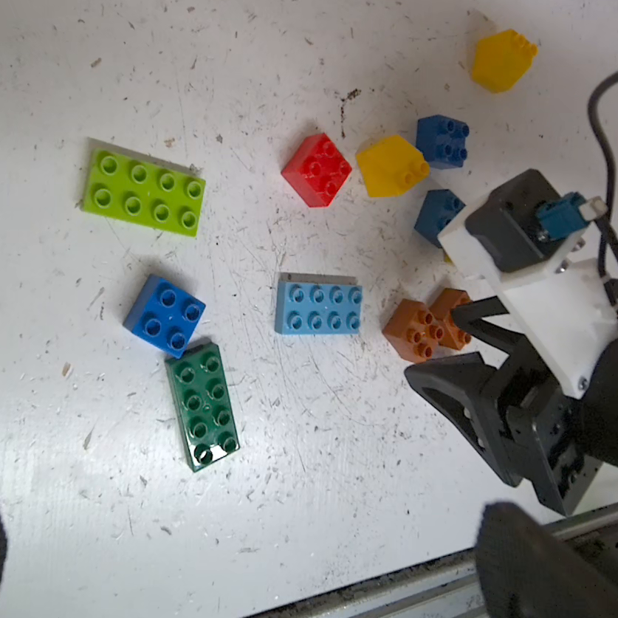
The lime brick sits 26cm from the camera.
The lime brick measures 3cm across.
